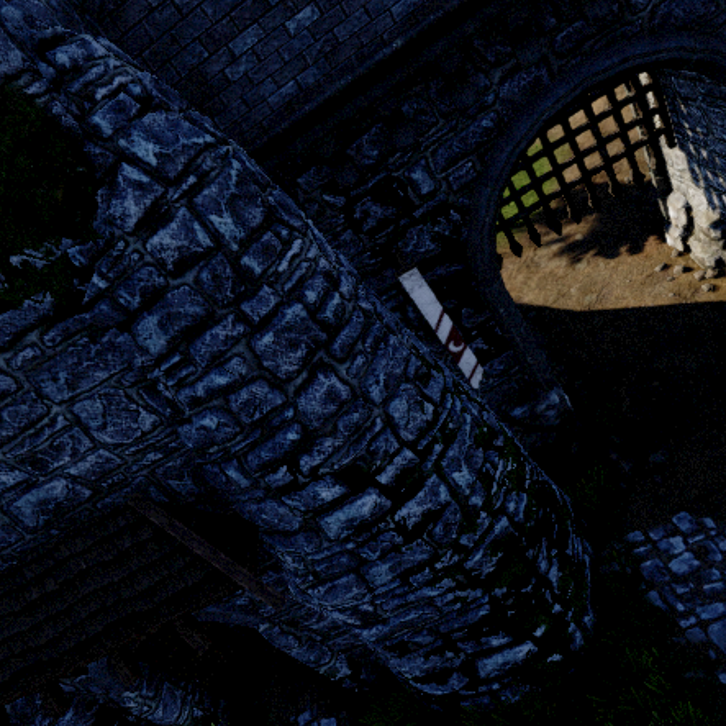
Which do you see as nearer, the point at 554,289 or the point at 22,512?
the point at 22,512

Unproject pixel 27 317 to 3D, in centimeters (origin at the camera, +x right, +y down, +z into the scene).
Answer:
(-326, -46, 506)

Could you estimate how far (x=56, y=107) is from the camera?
14.0 feet

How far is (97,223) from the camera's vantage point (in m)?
4.59

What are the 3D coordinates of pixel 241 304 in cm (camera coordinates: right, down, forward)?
(-121, -60, 518)

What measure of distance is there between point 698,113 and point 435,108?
5959mm

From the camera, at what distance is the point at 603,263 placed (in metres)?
14.6

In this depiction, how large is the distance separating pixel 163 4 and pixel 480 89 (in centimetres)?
428

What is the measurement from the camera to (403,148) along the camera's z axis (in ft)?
24.4

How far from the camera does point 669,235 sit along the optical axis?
43.8 feet

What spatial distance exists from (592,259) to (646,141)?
447cm

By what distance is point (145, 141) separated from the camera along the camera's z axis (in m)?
4.51

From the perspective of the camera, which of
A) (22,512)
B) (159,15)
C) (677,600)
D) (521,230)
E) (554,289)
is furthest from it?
(521,230)

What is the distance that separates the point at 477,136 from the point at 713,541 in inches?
294

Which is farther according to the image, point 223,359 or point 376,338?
point 376,338

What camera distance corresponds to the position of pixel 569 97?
7212 mm

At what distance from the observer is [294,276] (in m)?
5.38

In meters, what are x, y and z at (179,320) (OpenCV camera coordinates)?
(-1.81, -0.44, 5.13)

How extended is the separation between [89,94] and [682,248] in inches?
538

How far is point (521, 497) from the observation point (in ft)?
25.1

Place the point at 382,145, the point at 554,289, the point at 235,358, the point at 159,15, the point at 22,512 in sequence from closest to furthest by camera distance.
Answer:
the point at 235,358
the point at 159,15
the point at 22,512
the point at 382,145
the point at 554,289

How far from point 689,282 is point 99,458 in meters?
13.1

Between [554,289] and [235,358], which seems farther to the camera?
[554,289]
